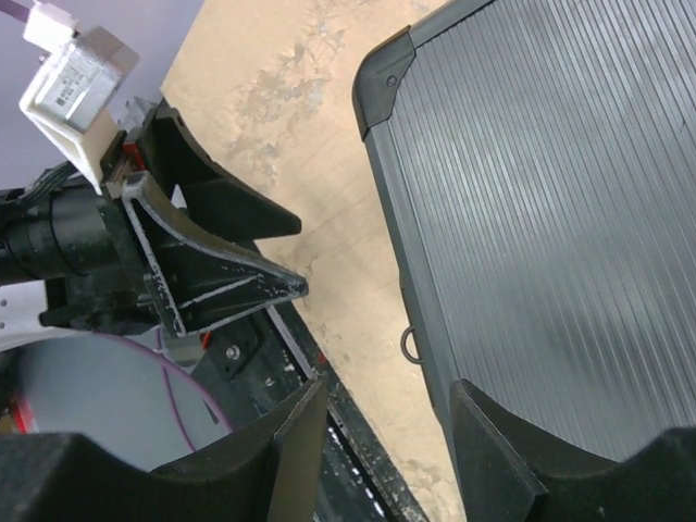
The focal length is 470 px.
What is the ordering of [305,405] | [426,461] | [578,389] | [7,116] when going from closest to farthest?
[305,405] → [578,389] → [426,461] → [7,116]

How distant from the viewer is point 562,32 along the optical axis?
0.208 m

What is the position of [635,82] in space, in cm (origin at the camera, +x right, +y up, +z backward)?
(12.2, 7.6, -18.8)

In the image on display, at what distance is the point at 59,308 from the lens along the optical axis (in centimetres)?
40.3

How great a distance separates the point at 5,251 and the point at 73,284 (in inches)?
5.13

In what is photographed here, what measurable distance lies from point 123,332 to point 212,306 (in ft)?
0.612

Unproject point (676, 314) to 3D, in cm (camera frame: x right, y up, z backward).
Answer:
(13.1, -2.1, -17.4)

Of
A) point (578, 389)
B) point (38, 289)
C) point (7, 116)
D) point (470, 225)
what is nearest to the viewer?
point (578, 389)

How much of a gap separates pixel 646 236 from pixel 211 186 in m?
0.274

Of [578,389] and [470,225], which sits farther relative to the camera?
[470,225]

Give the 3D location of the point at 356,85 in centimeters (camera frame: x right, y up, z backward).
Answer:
(0.5, 10.0, -27.1)

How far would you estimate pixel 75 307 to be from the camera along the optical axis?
1.320 feet

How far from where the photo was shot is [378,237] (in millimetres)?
391

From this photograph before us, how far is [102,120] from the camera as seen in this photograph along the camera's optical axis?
0.263 meters

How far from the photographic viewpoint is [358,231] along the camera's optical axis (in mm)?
405

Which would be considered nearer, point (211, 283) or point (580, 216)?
point (580, 216)

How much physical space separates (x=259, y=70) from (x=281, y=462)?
1.587 feet

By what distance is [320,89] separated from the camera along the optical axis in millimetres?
441

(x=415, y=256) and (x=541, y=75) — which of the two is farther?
(x=415, y=256)

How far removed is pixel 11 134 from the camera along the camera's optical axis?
1.955ft

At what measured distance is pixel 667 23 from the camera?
0.594 feet

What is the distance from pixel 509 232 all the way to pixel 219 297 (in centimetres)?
17.8

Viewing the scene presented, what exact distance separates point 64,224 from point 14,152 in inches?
16.82
